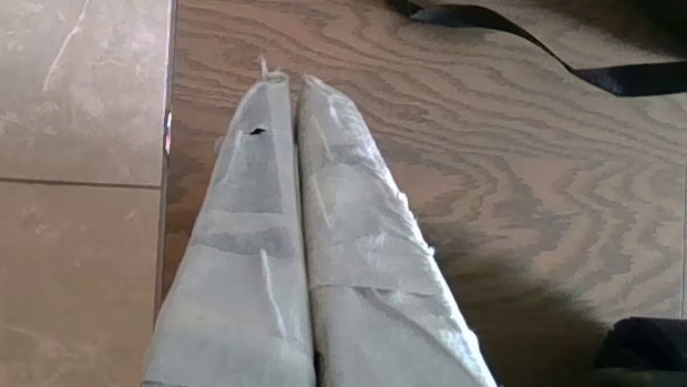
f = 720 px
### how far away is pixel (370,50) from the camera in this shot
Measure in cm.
about 60.1 centimeters

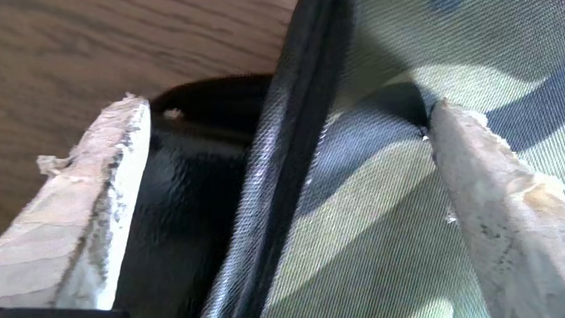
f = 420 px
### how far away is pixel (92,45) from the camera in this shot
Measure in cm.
about 27.2 centimeters

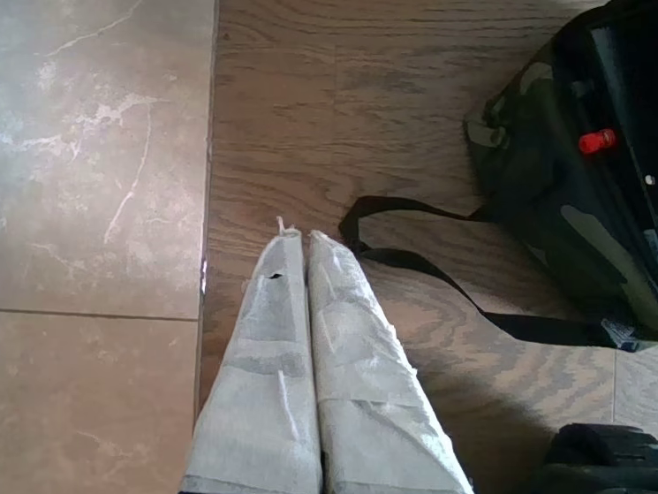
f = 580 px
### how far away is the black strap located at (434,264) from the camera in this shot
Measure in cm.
about 61.4 centimeters

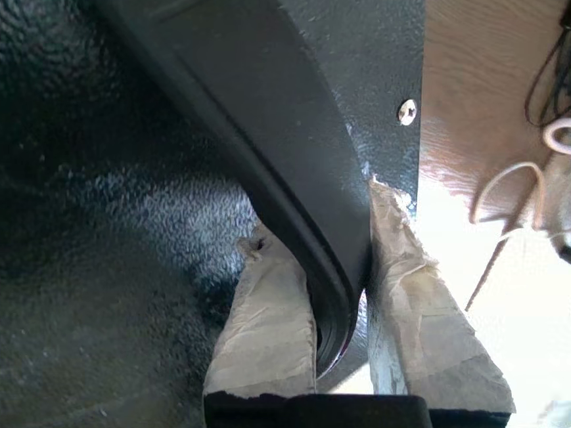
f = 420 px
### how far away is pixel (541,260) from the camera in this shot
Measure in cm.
about 89.5 centimeters

